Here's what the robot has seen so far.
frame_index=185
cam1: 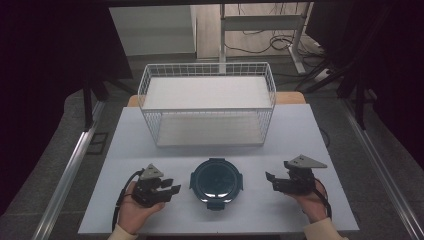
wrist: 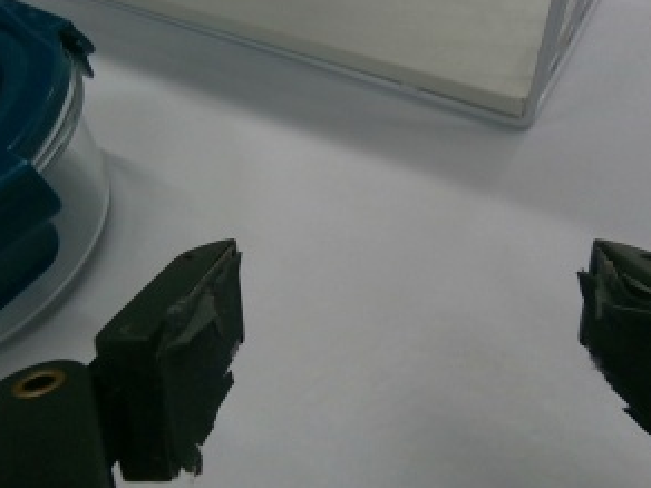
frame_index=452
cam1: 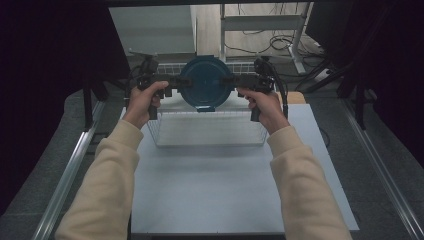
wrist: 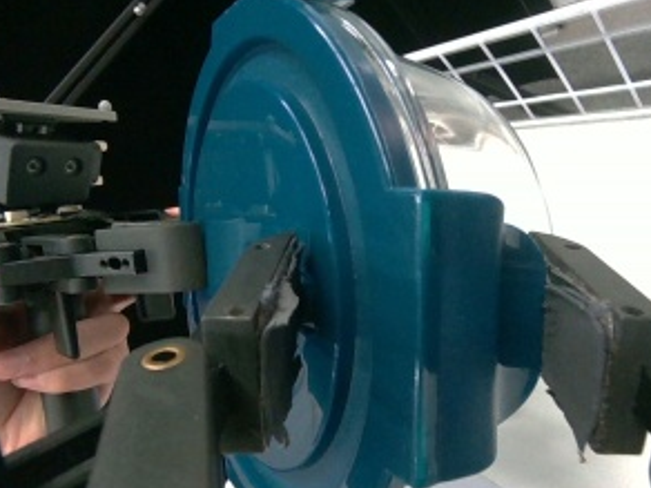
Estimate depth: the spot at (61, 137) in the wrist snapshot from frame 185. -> 6.0 inches
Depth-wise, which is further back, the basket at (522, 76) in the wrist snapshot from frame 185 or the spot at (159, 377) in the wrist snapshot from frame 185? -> The basket at (522, 76) in the wrist snapshot from frame 185
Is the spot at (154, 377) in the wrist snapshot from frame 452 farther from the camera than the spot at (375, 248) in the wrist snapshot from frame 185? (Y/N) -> N
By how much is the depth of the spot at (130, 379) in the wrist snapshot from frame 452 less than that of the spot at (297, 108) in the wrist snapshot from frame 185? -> 7.1 inches
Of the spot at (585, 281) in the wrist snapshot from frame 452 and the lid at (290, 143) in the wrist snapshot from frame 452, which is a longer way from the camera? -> The lid at (290, 143) in the wrist snapshot from frame 452
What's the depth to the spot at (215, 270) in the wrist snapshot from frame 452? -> 7.9 inches
